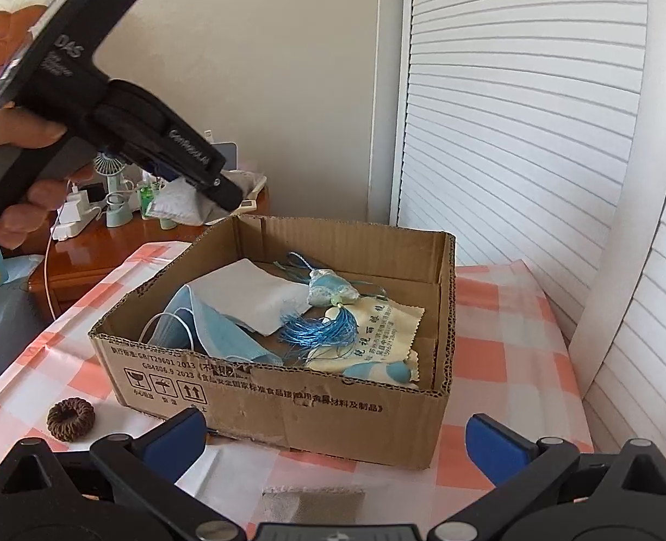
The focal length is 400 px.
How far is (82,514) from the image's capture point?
49mm

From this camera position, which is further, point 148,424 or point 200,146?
point 148,424

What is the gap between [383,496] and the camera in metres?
0.23

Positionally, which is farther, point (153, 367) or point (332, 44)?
point (332, 44)

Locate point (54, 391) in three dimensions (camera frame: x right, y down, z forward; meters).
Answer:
(-0.265, 0.105, 0.304)

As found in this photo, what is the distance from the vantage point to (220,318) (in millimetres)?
336

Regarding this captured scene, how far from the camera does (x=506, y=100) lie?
0.52 metres

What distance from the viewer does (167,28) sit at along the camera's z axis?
801 millimetres

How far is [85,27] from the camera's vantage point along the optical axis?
0.13 metres

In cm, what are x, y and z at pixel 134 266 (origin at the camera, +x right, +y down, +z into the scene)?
(-27.0, -1.2, 50.7)

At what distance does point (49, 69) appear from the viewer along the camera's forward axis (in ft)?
0.41

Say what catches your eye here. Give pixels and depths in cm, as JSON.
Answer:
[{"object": "pink-and-white checked cloth", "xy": [509, 340], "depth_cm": 37.1}, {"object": "blue face mask", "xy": [221, 331], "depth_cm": 31.8}, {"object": "brown hair scrunchie", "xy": [70, 418], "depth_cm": 27.1}, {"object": "blue tasselled sachet", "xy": [327, 296], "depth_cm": 36.3}]

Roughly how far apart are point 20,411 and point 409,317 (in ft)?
1.24

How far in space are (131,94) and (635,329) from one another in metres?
0.41

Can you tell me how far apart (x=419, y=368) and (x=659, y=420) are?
0.23 metres

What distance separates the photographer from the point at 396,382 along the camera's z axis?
24.6 cm

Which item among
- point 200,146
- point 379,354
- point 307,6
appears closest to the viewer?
point 200,146
